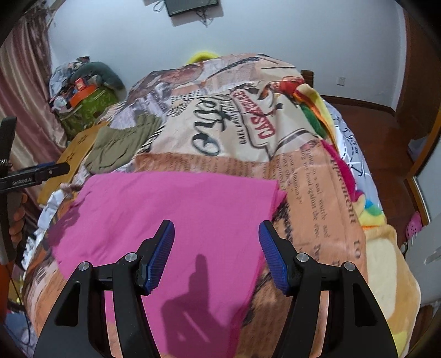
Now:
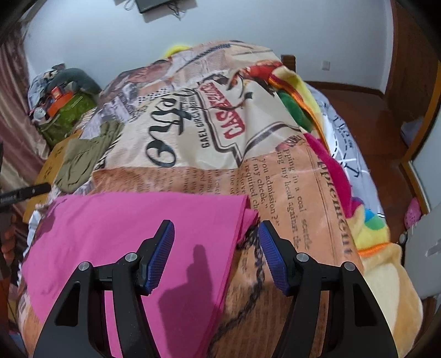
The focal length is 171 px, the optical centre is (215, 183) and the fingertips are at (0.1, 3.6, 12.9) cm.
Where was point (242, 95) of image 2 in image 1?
[272, 105]
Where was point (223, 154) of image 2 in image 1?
[258, 150]
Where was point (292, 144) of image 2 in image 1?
[312, 146]
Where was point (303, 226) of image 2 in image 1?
[320, 204]
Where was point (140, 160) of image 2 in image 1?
[187, 148]
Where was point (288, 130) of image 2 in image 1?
[309, 136]
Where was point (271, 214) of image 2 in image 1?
[296, 196]
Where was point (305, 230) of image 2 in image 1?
[321, 207]
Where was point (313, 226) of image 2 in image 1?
[327, 204]
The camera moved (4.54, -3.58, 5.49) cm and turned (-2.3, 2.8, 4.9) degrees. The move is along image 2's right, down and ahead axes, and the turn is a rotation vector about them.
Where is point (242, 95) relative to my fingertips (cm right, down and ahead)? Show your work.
Match in image 1: (272, 105)
Lens distortion: too large to triangulate
Depth ≈ 28.0 cm
Right of the camera ≈ 4.8 cm
Down from the camera ≈ -16.0 cm
From the fingertips = (right, down, depth) - fingertips = (4.8, -16.0, 28.0) - (0.1, 3.6, 12.9) = (4.7, -19.6, 15.1) cm
Is that point where the fingertips would close? no
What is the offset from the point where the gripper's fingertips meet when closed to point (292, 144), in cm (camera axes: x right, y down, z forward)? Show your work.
Match in image 1: (312, 146)
Lens distortion: too large to triangulate
Depth ≈ 19.3 cm
Right of the camera ≈ 9.5 cm
Down from the camera ≈ -4.8 cm
From the fingertips = (right, down, depth) - fingertips = (9.5, -4.8, 19.3) - (0.1, 3.6, 12.9) = (9.4, -8.4, 6.4) cm
Is that point where the fingertips would close? no
